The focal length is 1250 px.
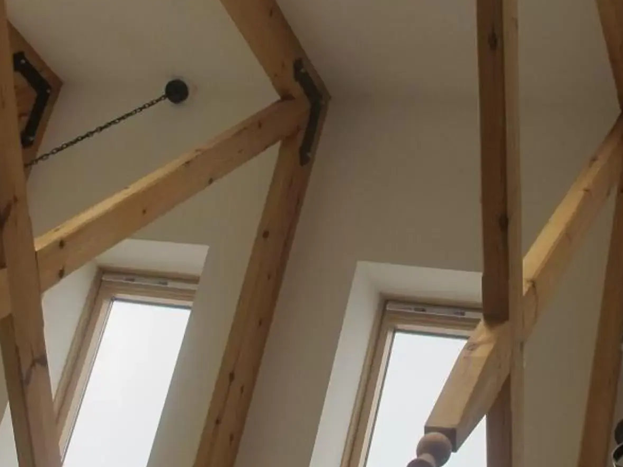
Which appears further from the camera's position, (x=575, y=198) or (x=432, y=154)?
(x=432, y=154)

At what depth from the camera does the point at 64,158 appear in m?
5.23

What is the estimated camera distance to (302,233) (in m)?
4.68

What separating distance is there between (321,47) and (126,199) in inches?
47.0

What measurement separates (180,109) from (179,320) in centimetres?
85

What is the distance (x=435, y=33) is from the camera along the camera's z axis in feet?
14.5

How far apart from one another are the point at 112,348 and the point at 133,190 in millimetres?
1245

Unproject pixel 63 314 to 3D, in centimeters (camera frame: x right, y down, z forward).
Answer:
(-97, 32, 495)

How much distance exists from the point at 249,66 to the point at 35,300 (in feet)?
6.10

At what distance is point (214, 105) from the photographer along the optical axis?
5.02 m

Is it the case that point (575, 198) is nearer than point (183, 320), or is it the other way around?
point (575, 198)

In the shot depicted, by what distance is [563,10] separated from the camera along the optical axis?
4.12 metres

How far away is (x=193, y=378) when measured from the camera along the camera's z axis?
14.8ft

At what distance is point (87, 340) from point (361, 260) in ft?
4.05

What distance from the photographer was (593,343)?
4033 millimetres

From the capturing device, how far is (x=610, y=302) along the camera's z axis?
3.93 metres

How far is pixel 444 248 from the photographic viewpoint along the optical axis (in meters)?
4.44

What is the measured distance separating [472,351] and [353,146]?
2.08 meters

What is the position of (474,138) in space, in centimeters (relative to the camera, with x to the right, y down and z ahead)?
(61, -35, 463)

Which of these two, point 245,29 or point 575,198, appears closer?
point 575,198

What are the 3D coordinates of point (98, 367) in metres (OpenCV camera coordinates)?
(-0.84, 0.53, 4.99)
